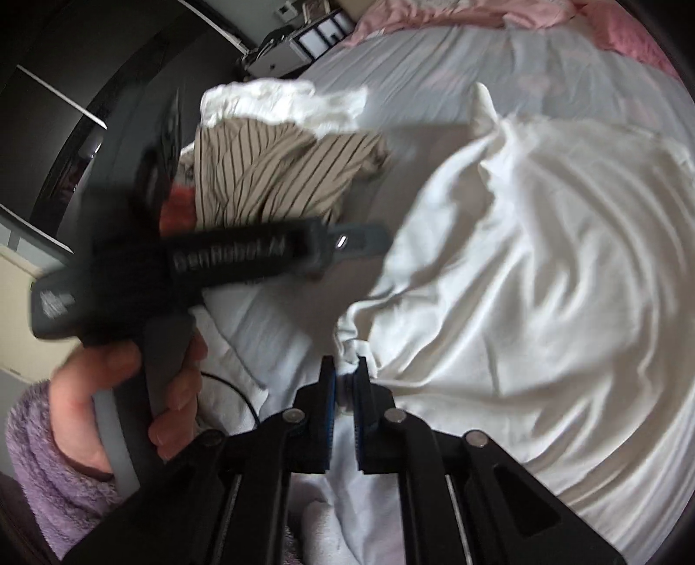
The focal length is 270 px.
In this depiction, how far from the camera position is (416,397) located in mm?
150

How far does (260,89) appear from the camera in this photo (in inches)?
15.10

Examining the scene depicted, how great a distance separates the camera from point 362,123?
36.5cm

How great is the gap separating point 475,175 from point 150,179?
8.37 inches

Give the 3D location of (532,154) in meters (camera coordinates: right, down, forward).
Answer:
(0.167, -0.122, 0.173)

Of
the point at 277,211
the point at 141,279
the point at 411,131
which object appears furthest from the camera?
the point at 411,131

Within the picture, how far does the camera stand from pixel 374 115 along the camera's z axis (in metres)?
0.359

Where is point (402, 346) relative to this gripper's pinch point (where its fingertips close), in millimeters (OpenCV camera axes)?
(32, -5, 23)

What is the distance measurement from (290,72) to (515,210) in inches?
52.19

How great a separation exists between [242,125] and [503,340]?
34.0cm

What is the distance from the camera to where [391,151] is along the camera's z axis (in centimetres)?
30.3

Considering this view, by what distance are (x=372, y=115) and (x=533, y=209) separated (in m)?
0.310

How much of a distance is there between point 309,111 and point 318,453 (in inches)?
18.53

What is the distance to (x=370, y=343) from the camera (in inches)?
5.68

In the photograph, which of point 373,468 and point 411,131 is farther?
point 411,131

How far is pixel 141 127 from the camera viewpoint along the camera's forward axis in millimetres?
69

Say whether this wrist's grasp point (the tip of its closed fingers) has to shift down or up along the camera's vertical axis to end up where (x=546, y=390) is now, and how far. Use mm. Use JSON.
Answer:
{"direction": "down", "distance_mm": 26}

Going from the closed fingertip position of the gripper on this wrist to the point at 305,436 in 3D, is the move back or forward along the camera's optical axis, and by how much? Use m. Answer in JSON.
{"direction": "back", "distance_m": 0.053}

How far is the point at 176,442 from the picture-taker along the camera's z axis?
92 millimetres

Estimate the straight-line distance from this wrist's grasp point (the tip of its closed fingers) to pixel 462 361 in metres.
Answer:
0.077

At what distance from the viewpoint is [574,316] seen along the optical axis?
0.131 metres

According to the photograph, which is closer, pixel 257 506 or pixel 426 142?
pixel 257 506

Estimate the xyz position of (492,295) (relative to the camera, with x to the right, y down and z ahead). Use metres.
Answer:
(0.096, 0.003, 0.157)

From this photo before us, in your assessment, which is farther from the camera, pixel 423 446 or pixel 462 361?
pixel 462 361

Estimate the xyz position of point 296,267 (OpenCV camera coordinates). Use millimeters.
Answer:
(-17, -8, 92)

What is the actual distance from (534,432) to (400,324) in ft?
0.374

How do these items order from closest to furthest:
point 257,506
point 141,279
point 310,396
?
point 257,506, point 141,279, point 310,396
